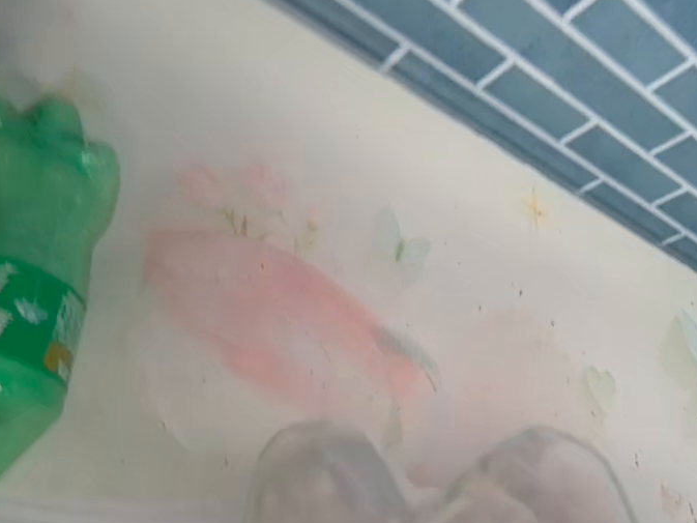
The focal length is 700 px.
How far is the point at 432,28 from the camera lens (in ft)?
1.59

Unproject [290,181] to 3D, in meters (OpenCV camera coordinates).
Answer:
(-0.031, -0.040, 0.402)

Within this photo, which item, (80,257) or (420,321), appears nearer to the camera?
(80,257)

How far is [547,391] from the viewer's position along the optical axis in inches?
18.37

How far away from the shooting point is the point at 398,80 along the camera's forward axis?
1.739ft

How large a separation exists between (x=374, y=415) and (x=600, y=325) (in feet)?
0.78

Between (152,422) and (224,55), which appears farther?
(224,55)

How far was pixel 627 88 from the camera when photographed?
0.50 meters

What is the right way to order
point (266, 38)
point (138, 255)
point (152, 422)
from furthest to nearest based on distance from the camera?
point (266, 38) → point (138, 255) → point (152, 422)

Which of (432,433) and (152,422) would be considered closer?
(152,422)

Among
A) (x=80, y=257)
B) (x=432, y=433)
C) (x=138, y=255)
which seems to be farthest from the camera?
(x=432, y=433)

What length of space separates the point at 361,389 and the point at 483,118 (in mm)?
262

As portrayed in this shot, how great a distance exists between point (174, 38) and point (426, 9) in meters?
0.17

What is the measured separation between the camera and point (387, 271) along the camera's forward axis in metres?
0.42

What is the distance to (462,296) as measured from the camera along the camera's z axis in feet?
1.48

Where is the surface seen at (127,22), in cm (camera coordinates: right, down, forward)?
(-11.1, -11.3, 37.9)

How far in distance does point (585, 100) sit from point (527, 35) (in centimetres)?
7.7

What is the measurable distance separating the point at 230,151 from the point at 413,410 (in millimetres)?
169

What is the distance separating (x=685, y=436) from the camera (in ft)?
1.79

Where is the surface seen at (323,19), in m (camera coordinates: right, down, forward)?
(-0.014, -0.152, 0.490)

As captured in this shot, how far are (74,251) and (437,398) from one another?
0.23 metres

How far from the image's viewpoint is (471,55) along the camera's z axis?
50.0cm

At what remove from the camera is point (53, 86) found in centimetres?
34.4
